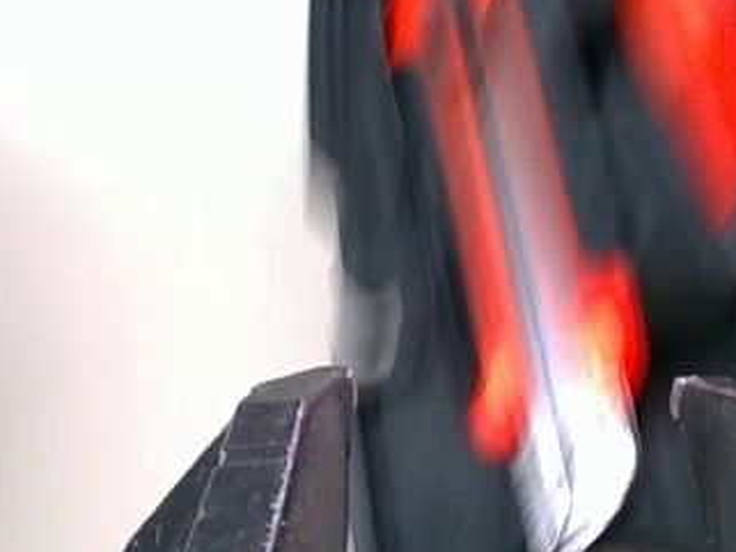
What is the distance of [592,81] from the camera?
20.2 centimetres

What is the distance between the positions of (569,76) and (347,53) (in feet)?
0.173

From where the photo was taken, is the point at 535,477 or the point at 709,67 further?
the point at 709,67

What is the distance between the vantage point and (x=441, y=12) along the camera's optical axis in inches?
8.71

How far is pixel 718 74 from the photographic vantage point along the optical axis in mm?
191

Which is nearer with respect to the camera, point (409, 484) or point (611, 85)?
point (409, 484)

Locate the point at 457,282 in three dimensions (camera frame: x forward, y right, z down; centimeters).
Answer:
(18.6, 1.9, 0.2)

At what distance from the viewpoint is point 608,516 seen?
0.154m

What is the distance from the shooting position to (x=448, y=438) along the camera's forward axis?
167 mm

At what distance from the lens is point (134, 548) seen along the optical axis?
0.218 ft

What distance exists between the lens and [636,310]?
17.2cm

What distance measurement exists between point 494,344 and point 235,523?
115 mm

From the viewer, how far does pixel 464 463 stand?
16.4 centimetres

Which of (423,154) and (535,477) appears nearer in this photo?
(535,477)

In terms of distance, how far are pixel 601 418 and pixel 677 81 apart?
79 millimetres

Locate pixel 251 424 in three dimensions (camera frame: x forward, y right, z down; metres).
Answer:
(0.079, -0.010, 0.013)

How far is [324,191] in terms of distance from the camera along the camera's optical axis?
223 mm

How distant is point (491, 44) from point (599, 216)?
0.053 metres

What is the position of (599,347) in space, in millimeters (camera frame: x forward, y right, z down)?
(169, 45, 14)

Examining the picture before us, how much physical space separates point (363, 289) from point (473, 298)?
0.023 metres

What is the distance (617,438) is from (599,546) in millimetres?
20
